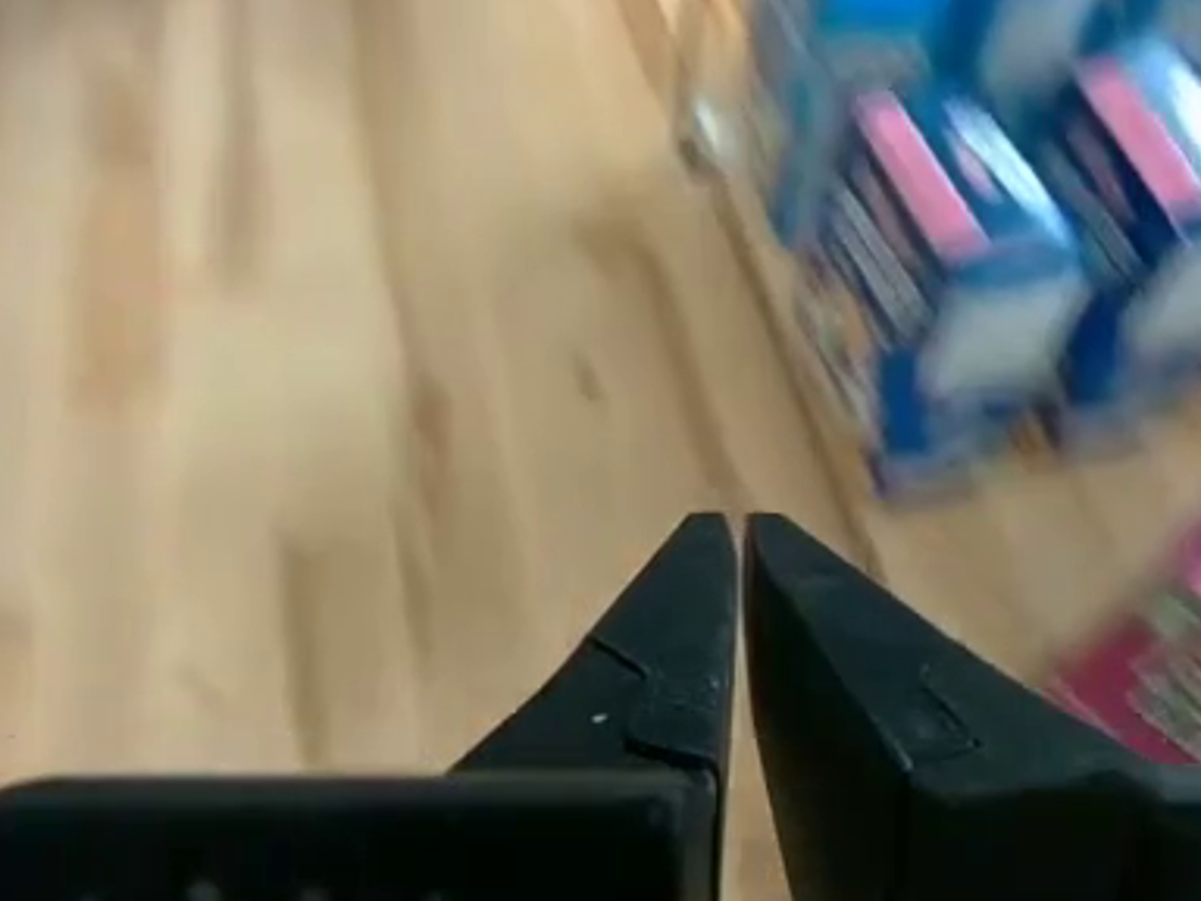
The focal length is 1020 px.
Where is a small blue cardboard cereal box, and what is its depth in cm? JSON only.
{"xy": [939, 289], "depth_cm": 25.3}
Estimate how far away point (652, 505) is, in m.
0.396
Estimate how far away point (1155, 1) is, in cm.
35.8
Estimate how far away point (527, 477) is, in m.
0.402
